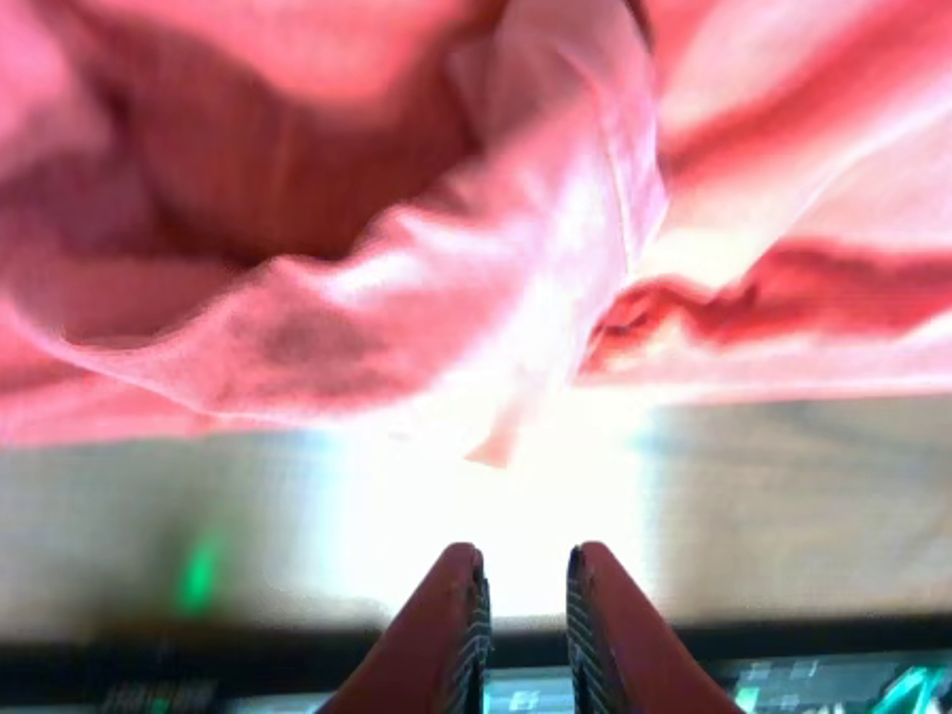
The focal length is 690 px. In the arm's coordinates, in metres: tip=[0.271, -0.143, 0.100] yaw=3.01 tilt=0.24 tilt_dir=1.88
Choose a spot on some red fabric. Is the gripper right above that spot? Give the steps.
Red fabric: at (242, 204)
Going straight down, the gripper lands at: (490, 270)
Error right in the picture ~ -0.060 m
Error up in the picture ~ 0.003 m
Picture right, in the arm's axes = (cos(yaw), sin(yaw)) = (cos(3.01), sin(3.01)) = (-0.991, 0.131)
Picture up, in the arm's axes = (-sin(yaw), cos(yaw)) = (-0.131, -0.991)
Move = error right * picture right + error up * picture up = -0.060 * (-0.991, 0.131) + 0.003 * (-0.131, -0.991) = (0.059, -0.011) m
New position = tip + move = (0.271, -0.143) + (0.059, -0.011) = (0.330, -0.154) m
Distance to move = sqrt(0.059**2 + (-0.011)**2) = 0.060 m
Lined up (within 0.02 m)? 0.060 >= 0.02, so no
